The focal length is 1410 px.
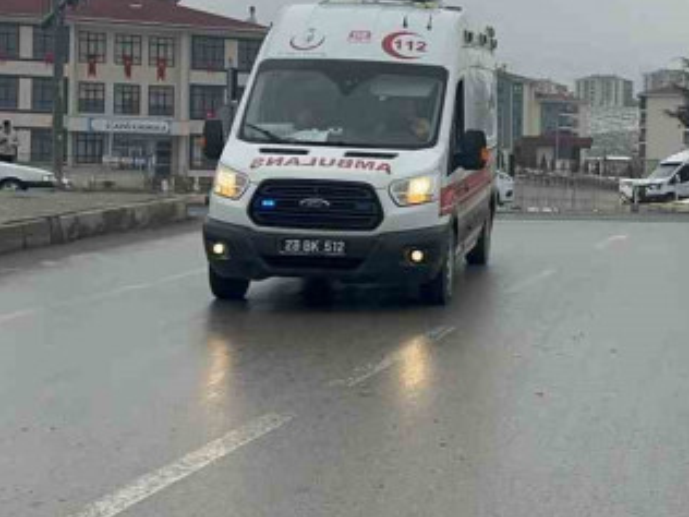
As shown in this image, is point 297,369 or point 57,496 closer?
point 57,496

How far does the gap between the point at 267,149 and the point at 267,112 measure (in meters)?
0.81

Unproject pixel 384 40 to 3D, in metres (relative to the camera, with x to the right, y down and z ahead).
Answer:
(0.36, -2.00, 13.03)

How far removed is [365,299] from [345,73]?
2.05 meters

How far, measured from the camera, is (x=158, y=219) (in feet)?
77.3

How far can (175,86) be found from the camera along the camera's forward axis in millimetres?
80252

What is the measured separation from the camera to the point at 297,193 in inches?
455

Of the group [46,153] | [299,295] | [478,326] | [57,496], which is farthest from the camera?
[46,153]

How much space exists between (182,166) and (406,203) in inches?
2726

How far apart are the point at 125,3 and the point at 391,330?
7403 centimetres

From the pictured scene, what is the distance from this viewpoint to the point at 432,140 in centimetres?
1227

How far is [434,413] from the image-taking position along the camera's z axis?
750 centimetres

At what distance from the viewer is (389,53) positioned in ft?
42.3

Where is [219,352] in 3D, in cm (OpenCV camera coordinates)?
(-81, 62, 972)

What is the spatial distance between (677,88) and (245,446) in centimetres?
6026

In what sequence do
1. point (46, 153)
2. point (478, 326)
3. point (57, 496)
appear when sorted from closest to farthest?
point (57, 496)
point (478, 326)
point (46, 153)

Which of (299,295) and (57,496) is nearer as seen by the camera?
(57,496)

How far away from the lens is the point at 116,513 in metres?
5.65

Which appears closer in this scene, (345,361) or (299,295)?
(345,361)

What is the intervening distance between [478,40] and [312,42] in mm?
2418

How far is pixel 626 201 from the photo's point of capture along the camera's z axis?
159ft

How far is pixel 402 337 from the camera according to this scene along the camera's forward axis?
1038 cm

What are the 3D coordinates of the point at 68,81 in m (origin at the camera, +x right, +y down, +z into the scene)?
(-14.47, -9.48, 78.45)
